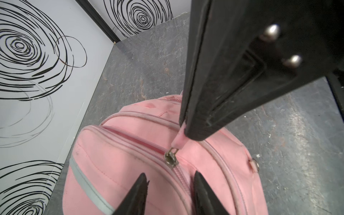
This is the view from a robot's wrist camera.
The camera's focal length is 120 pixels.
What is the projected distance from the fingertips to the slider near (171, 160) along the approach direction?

0.8 centimetres

